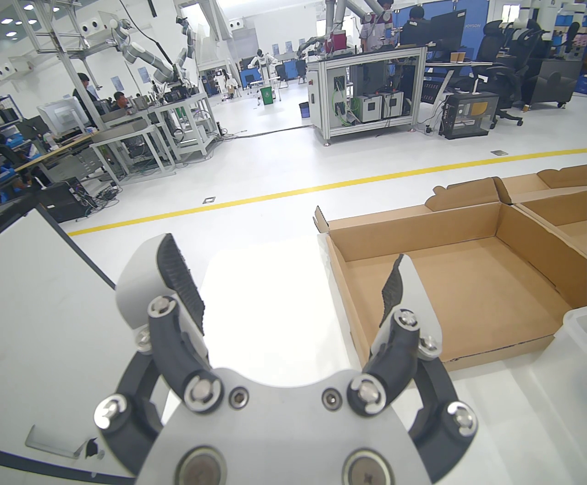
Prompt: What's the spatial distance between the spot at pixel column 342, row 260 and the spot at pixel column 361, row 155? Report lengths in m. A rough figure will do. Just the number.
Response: 2.4

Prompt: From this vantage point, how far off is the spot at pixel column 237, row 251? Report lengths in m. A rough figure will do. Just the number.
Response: 0.5

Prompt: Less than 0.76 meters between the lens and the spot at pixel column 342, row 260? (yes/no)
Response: Yes

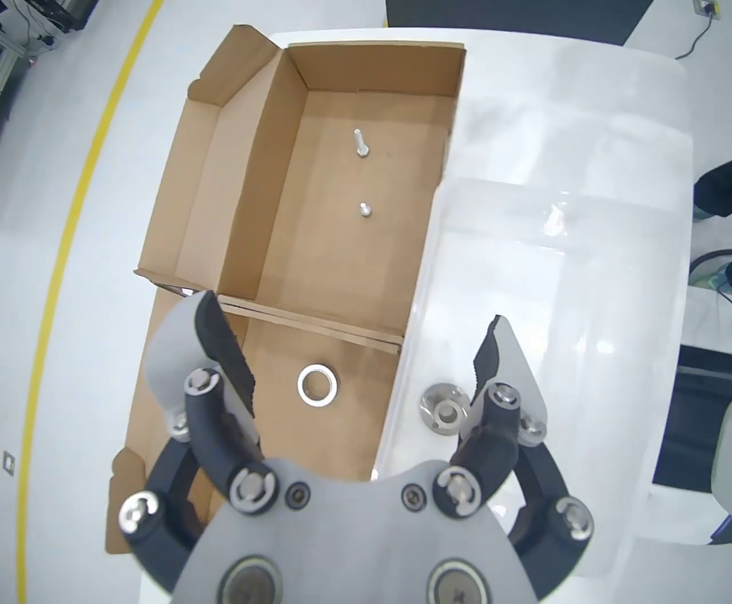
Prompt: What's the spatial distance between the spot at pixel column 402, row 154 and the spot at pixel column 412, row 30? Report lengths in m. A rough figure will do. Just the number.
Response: 0.2

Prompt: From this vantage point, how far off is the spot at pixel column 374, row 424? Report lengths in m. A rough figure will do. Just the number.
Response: 0.3

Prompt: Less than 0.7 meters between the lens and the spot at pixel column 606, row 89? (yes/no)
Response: Yes

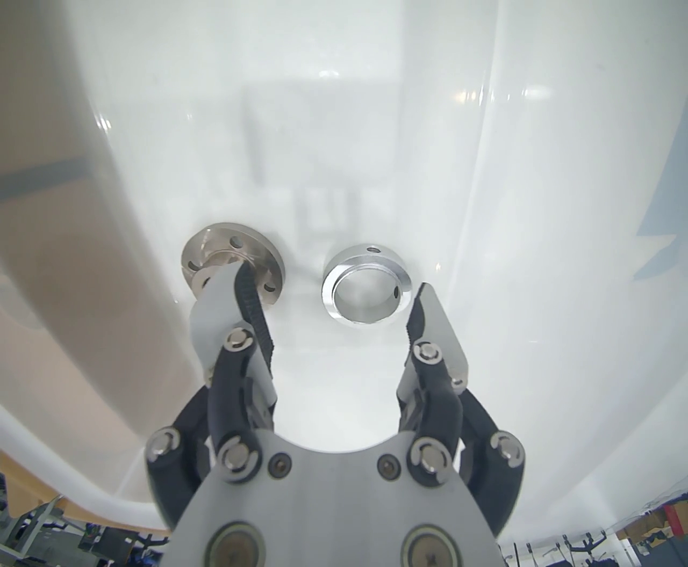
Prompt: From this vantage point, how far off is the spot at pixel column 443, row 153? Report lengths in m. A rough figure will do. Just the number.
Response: 0.1

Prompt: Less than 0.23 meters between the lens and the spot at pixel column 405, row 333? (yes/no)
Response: Yes

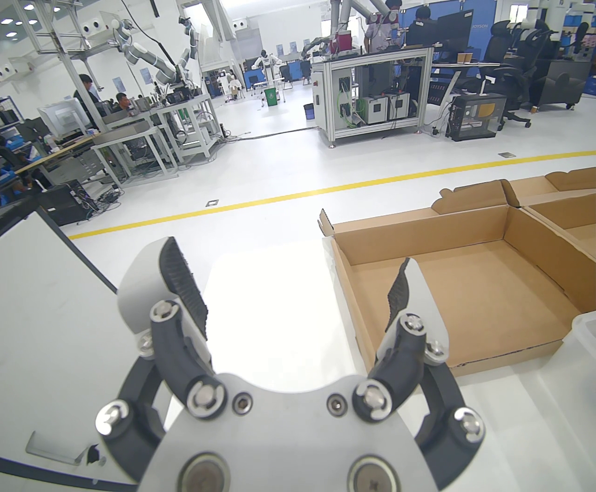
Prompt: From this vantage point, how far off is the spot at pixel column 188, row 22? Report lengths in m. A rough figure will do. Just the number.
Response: 3.0

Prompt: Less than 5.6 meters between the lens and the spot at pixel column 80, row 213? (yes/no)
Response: Yes

